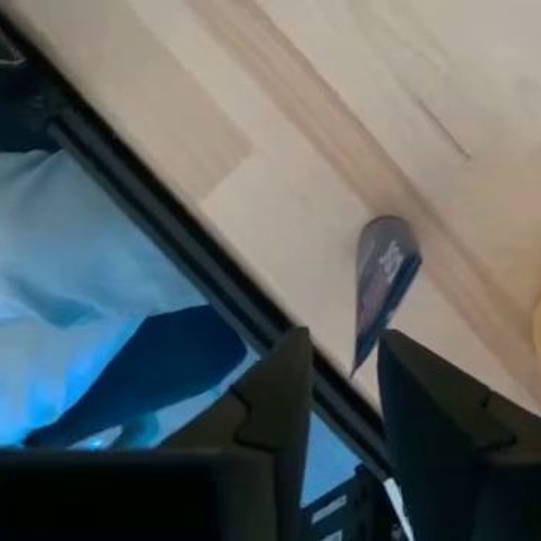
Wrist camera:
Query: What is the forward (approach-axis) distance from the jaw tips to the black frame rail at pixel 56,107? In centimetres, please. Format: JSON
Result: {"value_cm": 16.9}
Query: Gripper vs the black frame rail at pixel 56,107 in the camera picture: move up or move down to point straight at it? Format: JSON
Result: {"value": "up"}
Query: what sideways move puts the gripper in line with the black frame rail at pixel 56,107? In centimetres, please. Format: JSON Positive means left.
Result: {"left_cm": 13.9}
